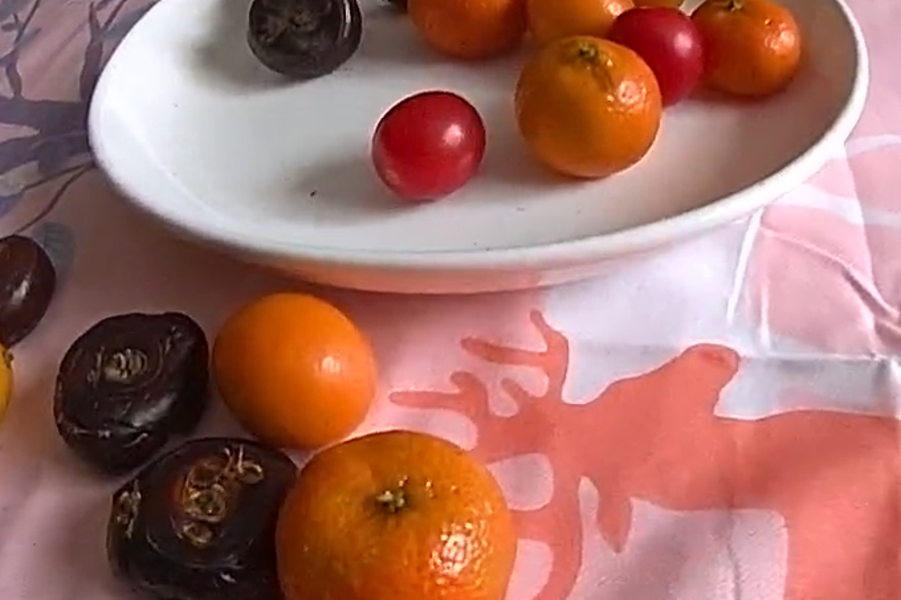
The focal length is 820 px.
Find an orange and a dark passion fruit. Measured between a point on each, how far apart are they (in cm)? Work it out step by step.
Orange: pixel (394, 539), depth ≈ 14.0 cm
Dark passion fruit: pixel (129, 390), depth ≈ 19.0 cm
Difference across the image ≈ 7.1 cm
Depth difference = 19.0 - 14.0 = 5.0 cm
Straight-line distance = sqrt(difference across the image^2 + depth difference^2) = sqrt(7.1^2 + 5.0^2) = 8.7 cm
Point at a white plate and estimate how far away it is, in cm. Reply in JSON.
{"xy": [255, 163], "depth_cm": 25.1}
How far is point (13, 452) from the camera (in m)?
0.209
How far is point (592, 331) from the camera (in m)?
0.198
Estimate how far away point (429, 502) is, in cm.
14.4
